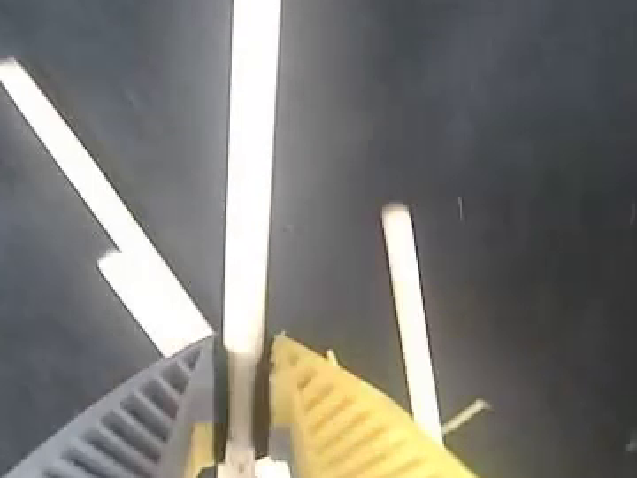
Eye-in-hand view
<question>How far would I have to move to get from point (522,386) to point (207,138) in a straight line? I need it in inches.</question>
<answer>3.6 inches</answer>
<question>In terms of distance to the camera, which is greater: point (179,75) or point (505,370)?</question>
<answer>point (505,370)</answer>
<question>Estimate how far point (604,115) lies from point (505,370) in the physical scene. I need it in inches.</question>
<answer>2.4 inches</answer>
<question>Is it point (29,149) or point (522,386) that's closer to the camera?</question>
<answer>point (29,149)</answer>
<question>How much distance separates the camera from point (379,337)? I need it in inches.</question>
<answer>6.9 inches</answer>
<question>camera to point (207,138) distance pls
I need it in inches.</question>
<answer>6.2 inches</answer>
